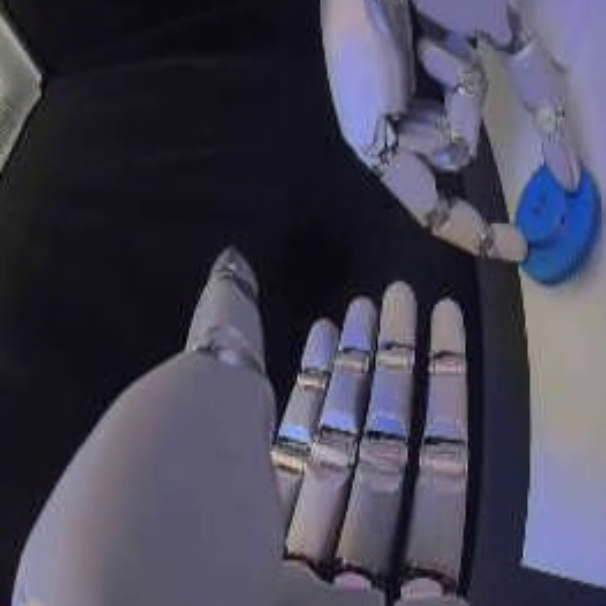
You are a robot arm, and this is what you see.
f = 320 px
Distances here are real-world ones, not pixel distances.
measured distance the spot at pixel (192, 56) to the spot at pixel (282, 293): 87.8 cm
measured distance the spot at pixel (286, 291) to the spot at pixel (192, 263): 22.1 cm
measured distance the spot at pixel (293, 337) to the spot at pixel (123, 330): 38.1 cm
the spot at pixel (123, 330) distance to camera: 62.3 cm
